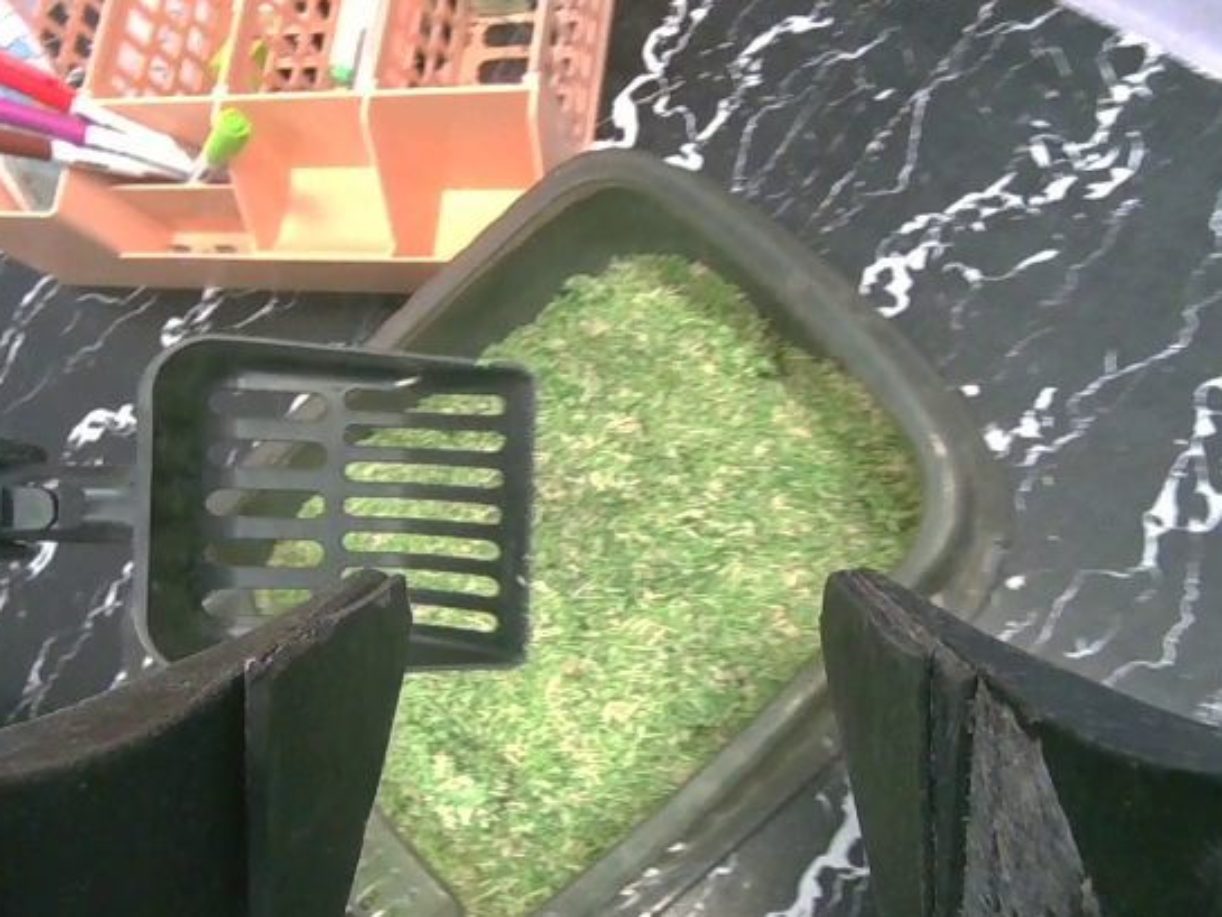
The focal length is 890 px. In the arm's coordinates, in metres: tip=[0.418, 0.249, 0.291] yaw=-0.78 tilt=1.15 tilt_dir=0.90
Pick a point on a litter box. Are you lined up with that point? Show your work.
Litter box: at (604, 207)
Spot straight below the gripper: (730, 654)
Error right in the image ≈ -0.041 m
Error up in the image ≈ 0.185 m
Image right, in the arm's axes = (cos(yaw), sin(yaw)) = (cos(-0.78), sin(-0.78)) = (0.711, -0.703)
Image up, in the arm's axes = (-sin(yaw), cos(yaw)) = (0.703, 0.711)
Move = error right × image right + error up × image up = -0.041 × (0.711, -0.703) + 0.185 × (0.703, 0.711) = (0.101, 0.160) m
New position = tip + move = (0.418, 0.249) + (0.101, 0.160) = (0.519, 0.409) m
Distance to move = √(0.101² + 0.160²) = 0.189 m
Lined up (within 0.02 m)? 0.189 ≥ 0.02, so no
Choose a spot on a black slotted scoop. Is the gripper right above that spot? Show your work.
Black slotted scoop: at (301, 465)
Spot straight below the gripper: (730, 654)
Error right in the image ≈ -0.122 m
Error up in the image ≈ 0.054 m
Image right, in the arm's axes = (cos(yaw), sin(yaw)) = (cos(-0.78), sin(-0.78)) = (0.711, -0.703)
Image up, in the arm's axes = (-sin(yaw), cos(yaw)) = (0.703, 0.711)
Move = error right × image right + error up × image up = -0.122 × (0.711, -0.703) + 0.054 × (0.703, 0.711) = (-0.049, 0.124) m
New position = tip + move = (0.418, 0.249) + (-0.049, 0.124) = (0.369, 0.373) m
Distance to move = √((-0.049)² + 0.124²) = 0.133 m
Lined up (within 0.02 m)? 0.133 ≥ 0.02, so no
